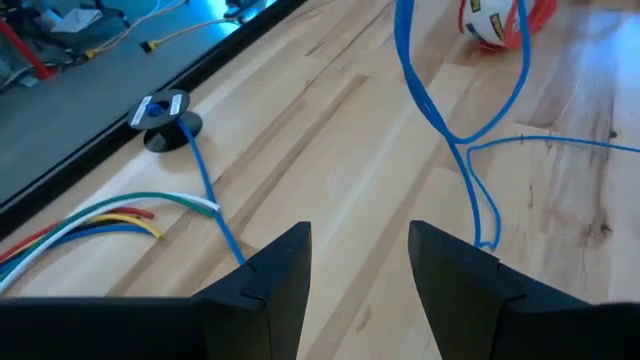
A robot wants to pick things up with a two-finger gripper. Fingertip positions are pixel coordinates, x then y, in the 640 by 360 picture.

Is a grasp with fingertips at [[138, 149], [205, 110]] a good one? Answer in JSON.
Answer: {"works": true}

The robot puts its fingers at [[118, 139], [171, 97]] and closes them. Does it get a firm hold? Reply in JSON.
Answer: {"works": false, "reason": "slips"}

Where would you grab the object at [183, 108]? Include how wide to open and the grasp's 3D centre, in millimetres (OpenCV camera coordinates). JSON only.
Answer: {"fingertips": [[151, 154], [209, 107]], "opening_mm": 83, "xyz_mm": [-153, -58, 351]}

